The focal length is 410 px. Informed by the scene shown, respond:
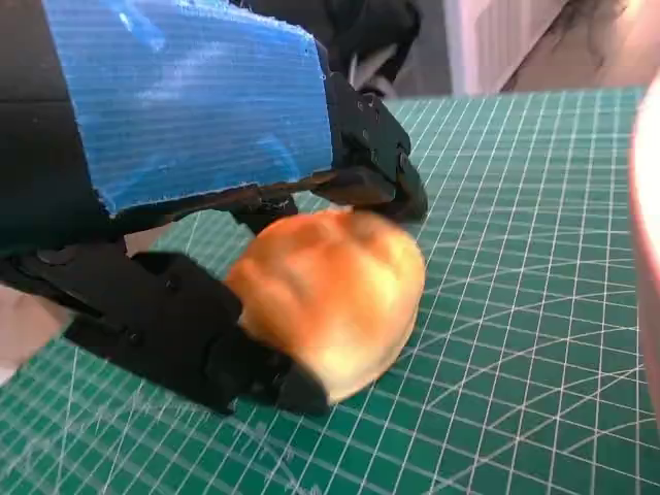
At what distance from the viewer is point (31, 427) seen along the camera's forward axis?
6.74 inches

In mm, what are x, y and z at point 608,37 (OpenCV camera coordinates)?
(1254, -951, 1793)

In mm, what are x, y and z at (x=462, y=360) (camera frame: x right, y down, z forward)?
(47, 39, 141)

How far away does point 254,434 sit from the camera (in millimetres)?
141

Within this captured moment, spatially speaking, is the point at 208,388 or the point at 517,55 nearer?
the point at 208,388

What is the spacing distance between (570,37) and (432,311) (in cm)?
230.6

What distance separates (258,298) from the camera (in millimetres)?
128

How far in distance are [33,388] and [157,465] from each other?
0.300 feet

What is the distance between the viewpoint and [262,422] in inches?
5.68

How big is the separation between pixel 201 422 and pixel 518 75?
6.617ft

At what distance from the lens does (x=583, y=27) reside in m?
1.95

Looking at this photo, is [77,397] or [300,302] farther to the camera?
[77,397]

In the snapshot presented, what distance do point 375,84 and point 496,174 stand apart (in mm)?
1156

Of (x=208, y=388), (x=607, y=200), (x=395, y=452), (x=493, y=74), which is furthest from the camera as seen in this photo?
(x=493, y=74)

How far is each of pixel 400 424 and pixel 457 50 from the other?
150.6 cm

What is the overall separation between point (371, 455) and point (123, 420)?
10.3 cm

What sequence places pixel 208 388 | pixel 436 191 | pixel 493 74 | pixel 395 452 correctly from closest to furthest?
pixel 208 388 < pixel 395 452 < pixel 436 191 < pixel 493 74

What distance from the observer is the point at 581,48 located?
1.79m

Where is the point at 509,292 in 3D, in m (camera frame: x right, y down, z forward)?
(0.070, 0.016, 0.156)

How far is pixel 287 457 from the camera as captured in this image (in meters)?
0.13

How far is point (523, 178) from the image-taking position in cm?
20.3

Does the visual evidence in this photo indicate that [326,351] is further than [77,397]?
No

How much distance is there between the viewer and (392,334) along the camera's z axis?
135mm
